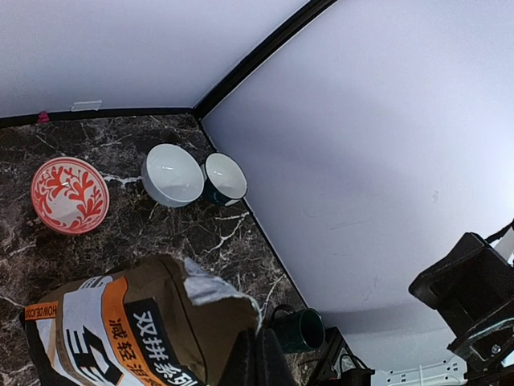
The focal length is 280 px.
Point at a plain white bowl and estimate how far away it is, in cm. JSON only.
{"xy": [172, 174], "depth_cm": 49.9}
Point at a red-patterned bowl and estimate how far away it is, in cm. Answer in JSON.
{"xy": [68, 190], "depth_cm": 34.7}
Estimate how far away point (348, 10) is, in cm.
51.0
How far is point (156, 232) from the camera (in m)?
0.455
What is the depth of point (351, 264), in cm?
64.1
